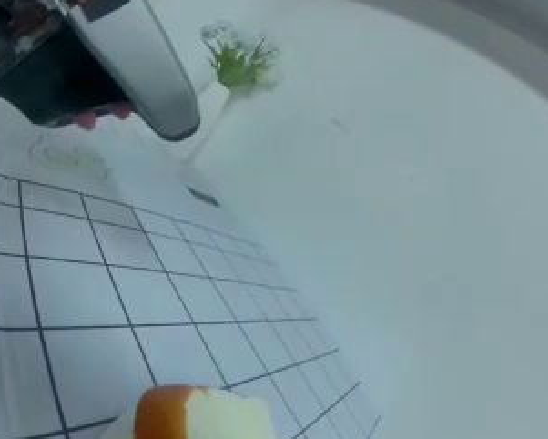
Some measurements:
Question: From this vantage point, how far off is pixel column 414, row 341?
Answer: 415 mm.

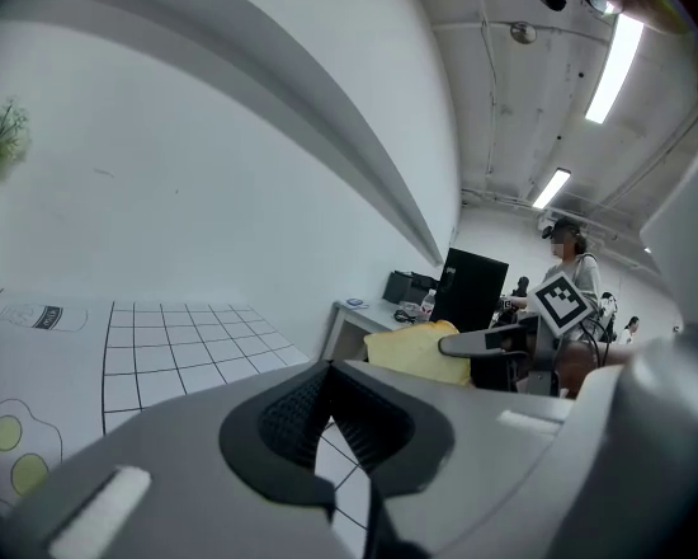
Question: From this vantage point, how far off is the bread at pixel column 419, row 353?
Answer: 245 mm.

